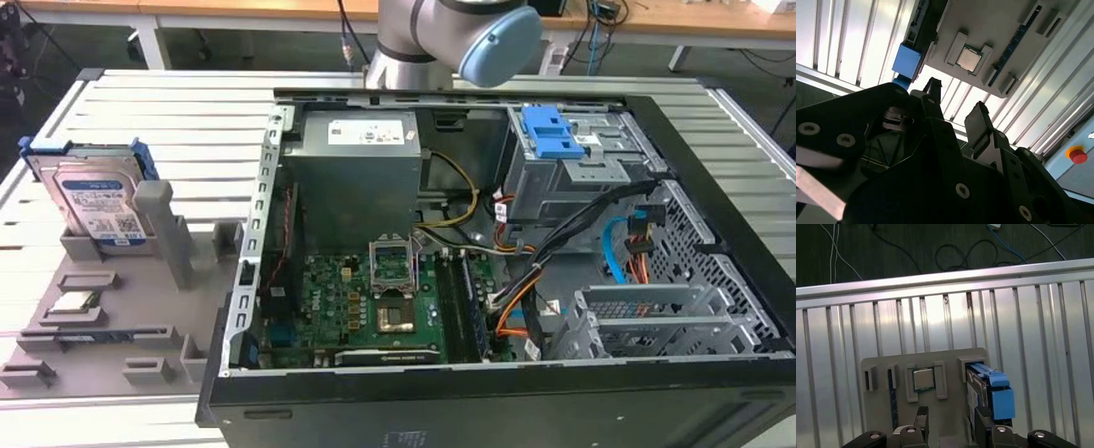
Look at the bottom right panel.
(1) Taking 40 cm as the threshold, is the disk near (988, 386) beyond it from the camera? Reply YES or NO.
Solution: NO
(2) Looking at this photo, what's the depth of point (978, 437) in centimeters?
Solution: 13.5 cm
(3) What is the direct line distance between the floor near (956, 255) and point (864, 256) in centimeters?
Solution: 53.7 cm
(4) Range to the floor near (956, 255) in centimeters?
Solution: 120.4 cm
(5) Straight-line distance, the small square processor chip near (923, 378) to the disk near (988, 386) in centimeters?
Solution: 15.6 cm
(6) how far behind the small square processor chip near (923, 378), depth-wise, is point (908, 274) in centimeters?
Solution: 86.4 cm
